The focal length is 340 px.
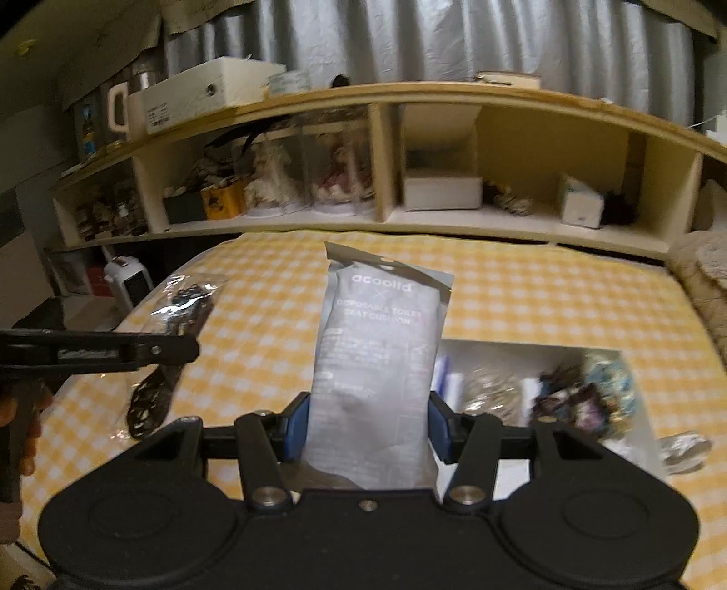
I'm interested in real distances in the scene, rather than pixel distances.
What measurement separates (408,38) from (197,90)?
556 mm

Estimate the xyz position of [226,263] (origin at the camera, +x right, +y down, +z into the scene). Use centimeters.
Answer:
(-29.5, -10.6, 64.1)

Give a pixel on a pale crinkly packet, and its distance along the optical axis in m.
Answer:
[486, 386], 0.331 m

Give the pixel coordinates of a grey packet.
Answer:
[377,354]

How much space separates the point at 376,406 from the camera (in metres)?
0.12

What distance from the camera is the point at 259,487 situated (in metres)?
0.06

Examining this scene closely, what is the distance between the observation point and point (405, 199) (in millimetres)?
719

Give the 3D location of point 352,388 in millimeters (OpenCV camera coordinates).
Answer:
(-7, 28, 126)

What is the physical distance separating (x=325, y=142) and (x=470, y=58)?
0.46m

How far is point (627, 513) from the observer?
40mm

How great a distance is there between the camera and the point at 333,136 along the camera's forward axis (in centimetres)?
71.3

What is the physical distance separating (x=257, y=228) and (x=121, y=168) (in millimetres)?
918

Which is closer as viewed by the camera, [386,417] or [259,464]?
[259,464]

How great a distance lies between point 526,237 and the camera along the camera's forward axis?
628 millimetres

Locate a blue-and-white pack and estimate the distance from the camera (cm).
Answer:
[443, 377], 34.7 cm

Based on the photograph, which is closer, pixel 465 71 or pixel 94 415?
pixel 94 415

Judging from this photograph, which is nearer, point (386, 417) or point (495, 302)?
point (386, 417)

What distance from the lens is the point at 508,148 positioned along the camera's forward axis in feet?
2.39

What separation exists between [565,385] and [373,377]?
27.3 cm

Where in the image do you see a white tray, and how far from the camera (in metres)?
(523, 354), 0.359 metres

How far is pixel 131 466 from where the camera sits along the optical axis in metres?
0.06
